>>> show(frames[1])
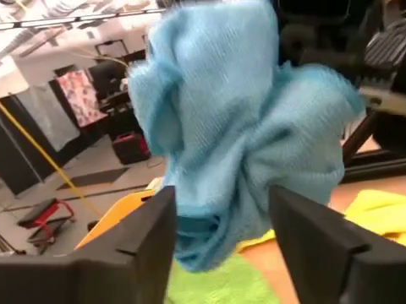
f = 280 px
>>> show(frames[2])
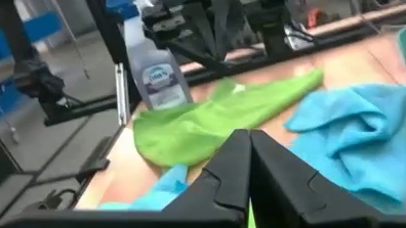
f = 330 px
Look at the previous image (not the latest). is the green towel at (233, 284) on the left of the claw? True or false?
false
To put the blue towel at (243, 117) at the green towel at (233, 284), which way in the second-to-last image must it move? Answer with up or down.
down
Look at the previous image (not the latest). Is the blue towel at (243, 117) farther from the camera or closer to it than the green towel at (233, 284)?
closer
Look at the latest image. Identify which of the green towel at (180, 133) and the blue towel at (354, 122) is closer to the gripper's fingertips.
the blue towel
